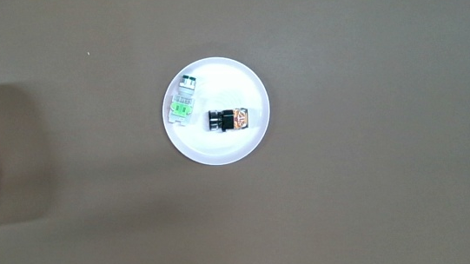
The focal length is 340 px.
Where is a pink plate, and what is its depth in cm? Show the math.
Location: (217, 147)
Opposite edges: (215, 57), (215, 165)
Apparent size = 165 − 57 = 108 px
Real size ≈ 18.6 cm
Depth = focal length × real size ÷ apparent size = 340 × 18.6 ÷ 108 = 58.6 cm
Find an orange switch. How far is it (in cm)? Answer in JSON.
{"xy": [228, 118], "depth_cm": 57.5}
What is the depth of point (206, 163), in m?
0.596
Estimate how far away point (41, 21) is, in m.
0.580
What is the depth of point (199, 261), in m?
0.640
